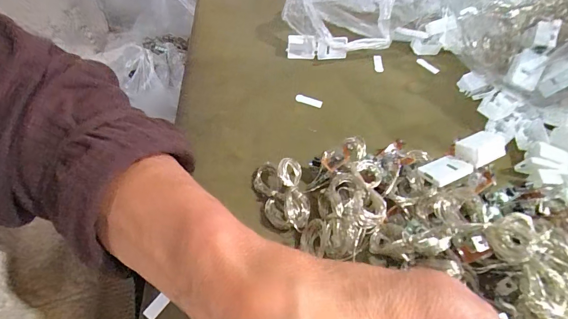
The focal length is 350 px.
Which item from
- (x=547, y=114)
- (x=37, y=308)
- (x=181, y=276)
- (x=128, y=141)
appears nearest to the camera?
(x=181, y=276)

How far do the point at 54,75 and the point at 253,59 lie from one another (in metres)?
0.165

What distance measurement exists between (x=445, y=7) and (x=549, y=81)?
0.456 feet

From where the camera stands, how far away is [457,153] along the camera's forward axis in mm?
217

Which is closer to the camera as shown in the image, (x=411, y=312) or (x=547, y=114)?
(x=411, y=312)

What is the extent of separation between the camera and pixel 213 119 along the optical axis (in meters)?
0.280

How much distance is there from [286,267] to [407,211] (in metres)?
0.123

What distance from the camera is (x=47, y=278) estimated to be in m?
0.318

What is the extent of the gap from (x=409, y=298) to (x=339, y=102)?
8.03 inches

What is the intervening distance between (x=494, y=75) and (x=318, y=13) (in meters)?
0.163

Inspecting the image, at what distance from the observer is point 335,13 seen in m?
0.339

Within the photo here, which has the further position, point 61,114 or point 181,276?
point 61,114

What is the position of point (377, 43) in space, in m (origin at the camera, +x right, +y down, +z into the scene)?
(0.084, -0.104, 0.314)

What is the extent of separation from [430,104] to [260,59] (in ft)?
0.516

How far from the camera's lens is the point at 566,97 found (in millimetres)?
265

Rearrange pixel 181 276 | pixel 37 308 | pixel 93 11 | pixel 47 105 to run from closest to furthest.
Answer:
pixel 181 276 → pixel 47 105 → pixel 37 308 → pixel 93 11

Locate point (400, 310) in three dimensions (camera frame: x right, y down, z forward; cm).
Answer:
(3.7, 4.8, 11.1)

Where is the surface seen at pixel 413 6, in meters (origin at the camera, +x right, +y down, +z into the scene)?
(0.131, -0.155, 0.353)

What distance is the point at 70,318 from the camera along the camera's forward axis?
308 mm

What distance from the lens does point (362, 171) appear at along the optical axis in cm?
21.9

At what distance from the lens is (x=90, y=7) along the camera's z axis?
3.927ft

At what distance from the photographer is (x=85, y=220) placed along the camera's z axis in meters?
0.176

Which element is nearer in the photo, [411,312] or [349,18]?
[411,312]
